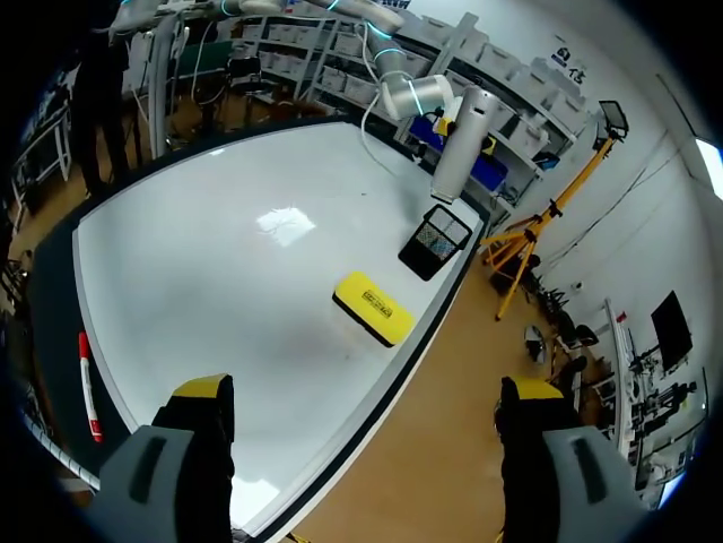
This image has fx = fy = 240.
Measured from the camera, the eraser @ x=375, y=308 is 31 cm away.
From the lens, pixel x=443, y=286 is about 42 cm away.
In the real scene, the holder @ x=435, y=241 and the probe @ x=461, y=140 are separated by 16 cm, point to point.
Between pixel x=410, y=194 and the probe @ x=461, y=140, the one more in the foreground is the probe @ x=461, y=140.
The depth at pixel x=183, y=252 is 27 cm.
The distance from the camera to the holder @ x=435, y=241 is 36 cm.
